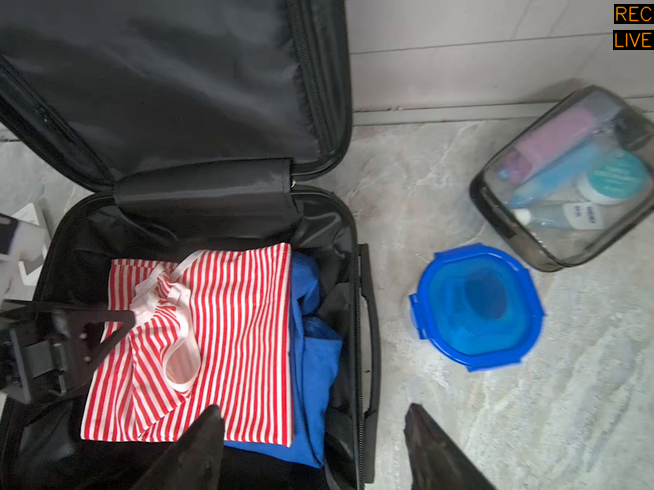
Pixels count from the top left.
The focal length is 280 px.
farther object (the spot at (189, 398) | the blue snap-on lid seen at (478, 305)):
The spot at (189, 398)
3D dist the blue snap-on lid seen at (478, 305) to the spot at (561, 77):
354 mm
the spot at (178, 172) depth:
318 mm
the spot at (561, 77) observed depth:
393 mm
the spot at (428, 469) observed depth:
73 mm
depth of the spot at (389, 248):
378 mm
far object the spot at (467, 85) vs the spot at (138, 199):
The spot at (467, 85)
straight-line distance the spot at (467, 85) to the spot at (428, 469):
460 mm
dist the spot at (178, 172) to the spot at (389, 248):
279 mm
